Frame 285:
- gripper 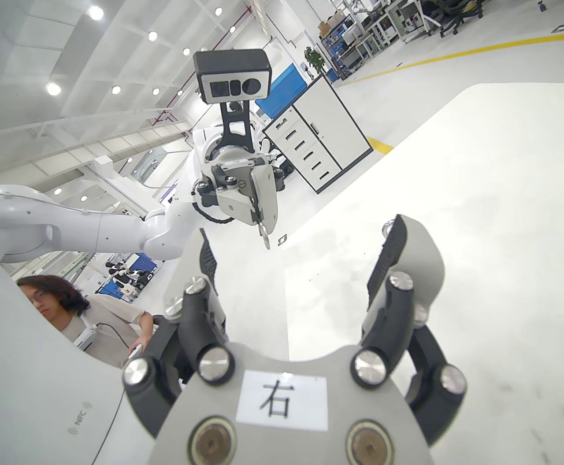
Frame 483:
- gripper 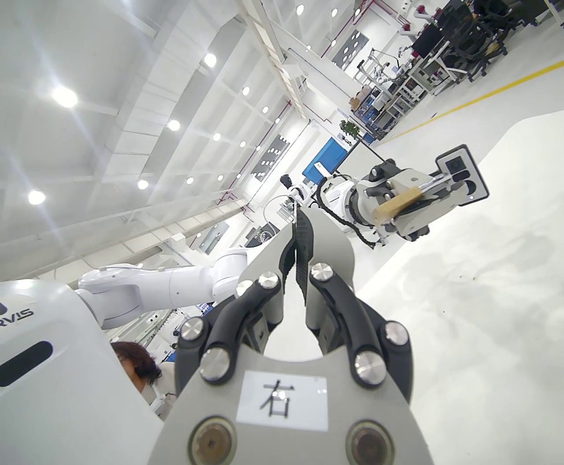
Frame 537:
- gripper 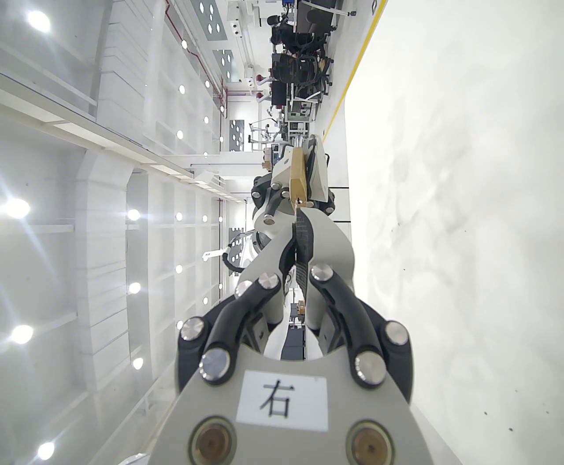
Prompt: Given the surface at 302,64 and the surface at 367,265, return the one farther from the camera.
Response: The surface at 302,64

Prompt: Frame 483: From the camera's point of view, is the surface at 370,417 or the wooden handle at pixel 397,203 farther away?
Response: The wooden handle at pixel 397,203

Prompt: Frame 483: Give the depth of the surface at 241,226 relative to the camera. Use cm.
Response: Approx. 631.5 centimeters

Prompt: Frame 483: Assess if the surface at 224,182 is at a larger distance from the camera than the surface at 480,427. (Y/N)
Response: Y

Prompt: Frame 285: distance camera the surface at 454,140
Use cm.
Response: Approx. 36.6 centimeters

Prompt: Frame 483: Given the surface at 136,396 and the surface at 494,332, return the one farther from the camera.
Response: The surface at 136,396

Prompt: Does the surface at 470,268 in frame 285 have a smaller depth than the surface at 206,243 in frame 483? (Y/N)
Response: Y

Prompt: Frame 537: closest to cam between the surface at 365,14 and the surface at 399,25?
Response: The surface at 399,25

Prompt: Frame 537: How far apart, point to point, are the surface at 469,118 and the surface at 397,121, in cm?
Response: Approx. 12.9 centimeters

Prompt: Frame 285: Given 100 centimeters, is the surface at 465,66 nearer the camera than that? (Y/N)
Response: N

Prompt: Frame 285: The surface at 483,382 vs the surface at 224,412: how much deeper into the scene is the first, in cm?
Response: Approx. 10.8 centimeters

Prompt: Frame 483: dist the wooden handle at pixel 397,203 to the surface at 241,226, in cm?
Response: Approx. 630.2 centimeters

